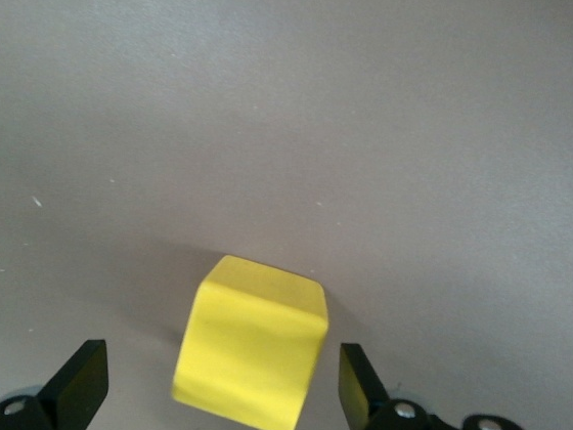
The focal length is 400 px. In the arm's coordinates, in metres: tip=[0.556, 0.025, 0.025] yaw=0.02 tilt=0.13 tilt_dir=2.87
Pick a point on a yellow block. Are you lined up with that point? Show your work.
Yellow block: pixel (251, 355)
Where the gripper would land: (227, 352)
Error right in the image ≈ 0.013 m
Error up in the image ≈ 0.009 m
Image right, in the arm's axes = (cos(yaw), sin(yaw)) = (cos(0.02), sin(0.02)) = (1.000, 0.020)
Image up, in the arm's axes = (-sin(yaw), cos(yaw)) = (-0.020, 1.000)
Move = error right × image right + error up × image up = 0.013 × (1.000, 0.020) + 0.009 × (-0.020, 1.000) = (0.013, 0.009) m
Target = tip + move = (0.556, 0.025) + (0.013, 0.009) = (0.569, 0.034) m
Length of the move = √(0.013² + 0.009²) = 0.016 m
Lined up (within 0.02 m)? 0.016 < 0.02, so yes
